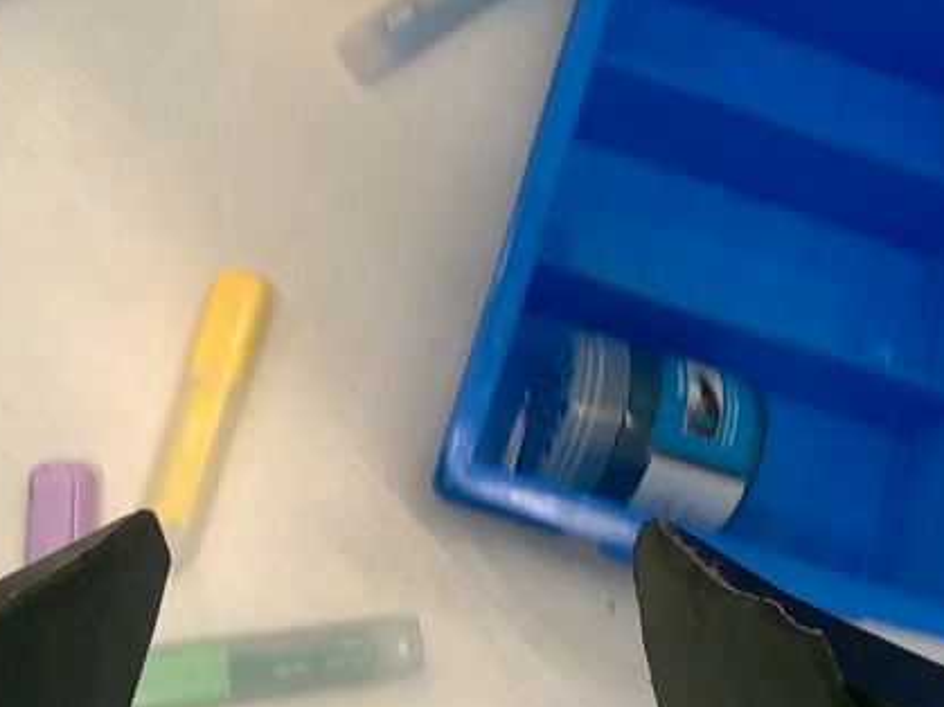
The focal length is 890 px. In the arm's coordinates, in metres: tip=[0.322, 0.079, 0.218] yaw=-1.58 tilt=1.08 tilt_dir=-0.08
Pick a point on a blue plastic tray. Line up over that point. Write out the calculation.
Blue plastic tray: pixel (796, 124)
Where the gripper would land: (358, 581)
Offset right in the picture ≈ 0.161 m
Offset up in the picture ≈ 0.172 m
Picture right, in the arm's axes = (cos(yaw), sin(yaw)) = (cos(-1.58), sin(-1.58)) = (-0.009, -1.000)
Picture up, in the arm's axes = (-sin(yaw), cos(yaw)) = (1.000, -0.009)
Move = offset right * picture right + offset up * picture up = 0.161 * (-0.009, -1.000) + 0.172 * (1.000, -0.009) = (0.171, -0.163) m
Target = tip + move = (0.322, 0.079) + (0.171, -0.163) = (0.493, -0.084) m
Length of the move = sqrt(0.171^2 + (-0.163)^2) = 0.236 m
Lined up before moving (within 0.02 m)? 0.236 >= 0.02, so no
